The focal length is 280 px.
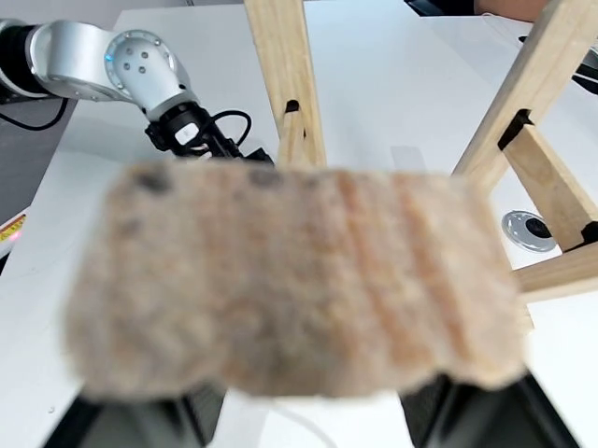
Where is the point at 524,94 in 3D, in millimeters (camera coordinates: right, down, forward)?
(124, -81, 159)

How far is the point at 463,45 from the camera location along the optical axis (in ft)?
1.911

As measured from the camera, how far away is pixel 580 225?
139 mm

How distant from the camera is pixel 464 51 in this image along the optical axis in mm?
566

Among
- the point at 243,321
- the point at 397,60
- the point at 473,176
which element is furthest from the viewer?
the point at 397,60

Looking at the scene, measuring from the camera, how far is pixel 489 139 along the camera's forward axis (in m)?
0.181

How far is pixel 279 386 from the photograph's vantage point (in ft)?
0.166

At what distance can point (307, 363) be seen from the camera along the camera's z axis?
2.06 inches

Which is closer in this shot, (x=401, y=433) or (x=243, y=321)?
(x=243, y=321)

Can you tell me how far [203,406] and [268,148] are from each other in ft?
1.176

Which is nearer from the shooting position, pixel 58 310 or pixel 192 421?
pixel 192 421

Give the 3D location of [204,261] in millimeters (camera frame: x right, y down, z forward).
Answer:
(-19, 5, 54)

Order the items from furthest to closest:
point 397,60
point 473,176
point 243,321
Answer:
point 397,60
point 473,176
point 243,321

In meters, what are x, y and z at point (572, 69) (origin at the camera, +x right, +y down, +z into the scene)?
(0.144, -0.090, 0.148)

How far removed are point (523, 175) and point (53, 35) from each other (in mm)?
403

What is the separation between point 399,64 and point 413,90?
0.280 feet

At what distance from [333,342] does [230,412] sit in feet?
0.698

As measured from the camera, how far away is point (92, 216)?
0.323 m

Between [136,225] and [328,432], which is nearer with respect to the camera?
[136,225]

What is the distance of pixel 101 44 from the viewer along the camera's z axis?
0.855 feet

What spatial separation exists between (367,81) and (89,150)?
442mm

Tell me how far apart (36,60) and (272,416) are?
0.387 metres

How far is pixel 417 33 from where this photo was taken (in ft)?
1.991
